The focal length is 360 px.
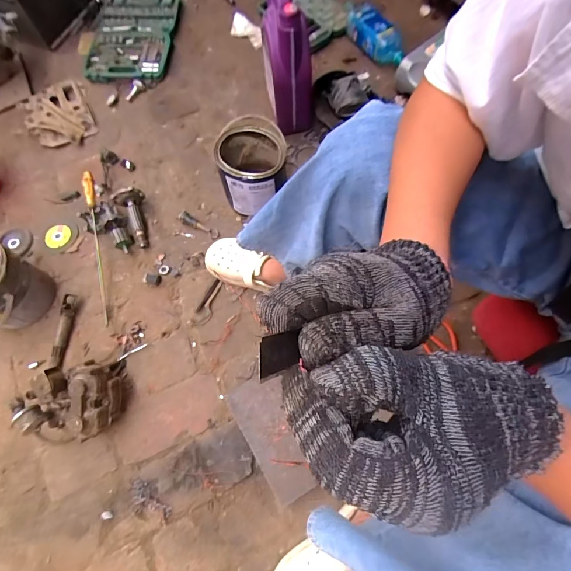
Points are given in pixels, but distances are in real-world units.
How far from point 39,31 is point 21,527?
131.7 cm

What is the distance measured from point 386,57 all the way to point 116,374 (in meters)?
1.105

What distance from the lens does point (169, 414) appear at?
72.8 cm

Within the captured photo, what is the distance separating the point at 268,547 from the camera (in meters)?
0.636

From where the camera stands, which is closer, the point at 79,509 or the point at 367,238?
the point at 367,238

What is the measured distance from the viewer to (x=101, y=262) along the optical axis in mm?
847

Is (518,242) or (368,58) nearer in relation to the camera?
(518,242)

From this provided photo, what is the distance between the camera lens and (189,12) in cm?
113.0

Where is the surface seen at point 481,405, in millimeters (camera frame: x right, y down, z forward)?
(86, 53, 155)

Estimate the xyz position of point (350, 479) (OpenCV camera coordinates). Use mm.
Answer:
(26, 76, 138)

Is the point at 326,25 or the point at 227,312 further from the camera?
the point at 326,25

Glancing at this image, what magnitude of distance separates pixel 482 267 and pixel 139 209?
77.4 centimetres

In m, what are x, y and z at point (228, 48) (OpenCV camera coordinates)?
(-0.172, -0.710, 1.112)

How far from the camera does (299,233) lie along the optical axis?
0.531 m

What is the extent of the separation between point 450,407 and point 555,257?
0.400 m

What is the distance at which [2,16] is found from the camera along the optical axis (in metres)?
0.971

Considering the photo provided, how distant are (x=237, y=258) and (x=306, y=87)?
1.477ft

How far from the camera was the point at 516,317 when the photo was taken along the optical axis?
59.9 centimetres

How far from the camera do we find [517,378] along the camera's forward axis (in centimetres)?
17.2

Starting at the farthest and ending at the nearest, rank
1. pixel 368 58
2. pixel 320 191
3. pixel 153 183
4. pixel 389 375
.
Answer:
pixel 368 58 > pixel 153 183 > pixel 320 191 > pixel 389 375

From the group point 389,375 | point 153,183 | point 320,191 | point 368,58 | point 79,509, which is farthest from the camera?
point 368,58

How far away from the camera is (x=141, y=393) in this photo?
2.440 ft

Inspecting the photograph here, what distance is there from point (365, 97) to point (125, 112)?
65.3 cm
